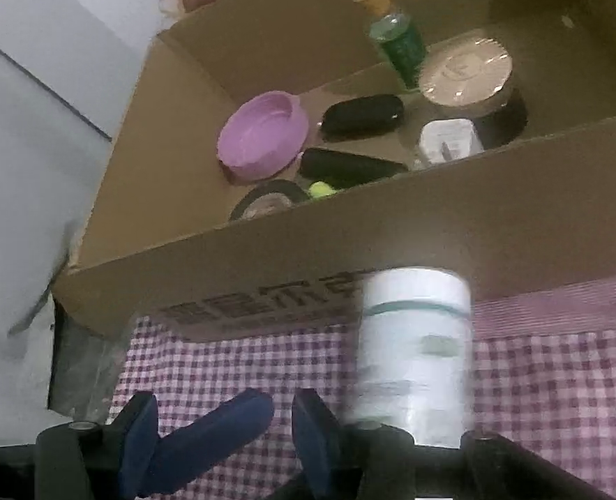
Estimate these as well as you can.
How far into the scene is the surface at (38, 267), counting from the camera? Round it.
110 cm
is the surface at (104, 287) further away than 10 cm from cam
(yes/no)
Yes
Find the distance between the surface at (94, 146) and the camera. Round it.
123 cm
Measure how far the surface at (44, 419) and the surface at (104, 287) are from each other. Round it.
94 cm
